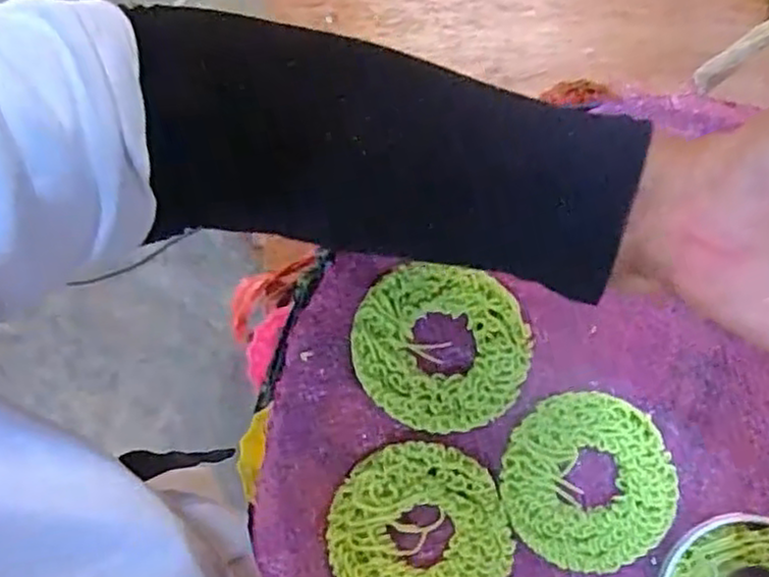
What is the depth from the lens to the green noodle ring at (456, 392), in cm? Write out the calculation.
Edge pixels: (350, 347), (533, 347)
Actual size parallel to the image plane ≈ 8.4 cm
Size in the image = 533 - 350 = 183 px
Focal length ≈ 730 px
Depth = focal length × actual size / size in the image = 730 × 8.4 / 183 = 33.5 cm
